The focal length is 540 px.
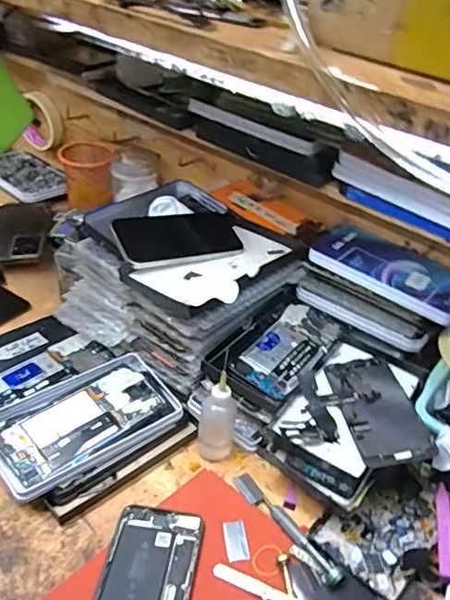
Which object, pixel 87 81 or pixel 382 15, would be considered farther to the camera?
pixel 87 81

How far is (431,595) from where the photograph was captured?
45.0 cm

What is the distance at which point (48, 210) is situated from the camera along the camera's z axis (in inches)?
35.07

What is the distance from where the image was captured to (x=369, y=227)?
2.257 ft

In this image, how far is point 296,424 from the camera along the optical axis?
52.8 centimetres

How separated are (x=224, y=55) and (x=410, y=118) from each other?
0.383 ft

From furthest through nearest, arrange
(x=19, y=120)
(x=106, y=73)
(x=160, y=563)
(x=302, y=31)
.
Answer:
(x=106, y=73), (x=19, y=120), (x=160, y=563), (x=302, y=31)

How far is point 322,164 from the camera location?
0.625m

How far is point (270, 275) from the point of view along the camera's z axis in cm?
62.2

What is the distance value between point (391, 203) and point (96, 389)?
371 mm

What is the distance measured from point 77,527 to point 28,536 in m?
0.042

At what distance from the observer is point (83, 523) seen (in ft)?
1.603

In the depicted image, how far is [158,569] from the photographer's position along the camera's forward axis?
17.75 inches

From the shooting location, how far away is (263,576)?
17.78 inches

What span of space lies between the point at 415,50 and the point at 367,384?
355 millimetres

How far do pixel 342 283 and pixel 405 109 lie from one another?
39.8 centimetres

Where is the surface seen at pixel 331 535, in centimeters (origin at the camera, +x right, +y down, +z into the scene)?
(10.2, 22.6, 49.1)

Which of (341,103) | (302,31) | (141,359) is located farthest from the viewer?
(141,359)

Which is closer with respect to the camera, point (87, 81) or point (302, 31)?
point (302, 31)

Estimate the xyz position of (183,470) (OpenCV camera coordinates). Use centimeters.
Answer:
(-4.2, 17.6, 54.3)

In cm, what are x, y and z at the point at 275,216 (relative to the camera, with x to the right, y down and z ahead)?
(6.6, -10.6, 70.5)

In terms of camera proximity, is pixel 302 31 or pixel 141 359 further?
pixel 141 359

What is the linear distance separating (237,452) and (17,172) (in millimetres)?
662
